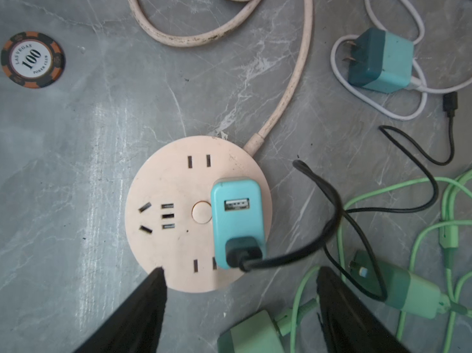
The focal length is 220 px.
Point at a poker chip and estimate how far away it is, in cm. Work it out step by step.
Position in the image: (32, 53)
Edges: (20, 84), (45, 34)
Size in pixels = √((45 - 20)² + (84 - 34)²) = 56 px
Physical size ≈ 3.9 cm
Distance from the camera = focal length × physical size / size in pixels = 220 × 3.9 / 56 = 15.3 cm
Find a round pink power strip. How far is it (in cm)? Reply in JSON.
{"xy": [169, 223], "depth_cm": 14.4}
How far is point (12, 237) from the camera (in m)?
0.15
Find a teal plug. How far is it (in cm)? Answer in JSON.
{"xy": [382, 52], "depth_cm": 18.1}
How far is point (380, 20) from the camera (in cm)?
21.5
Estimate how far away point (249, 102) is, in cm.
18.8
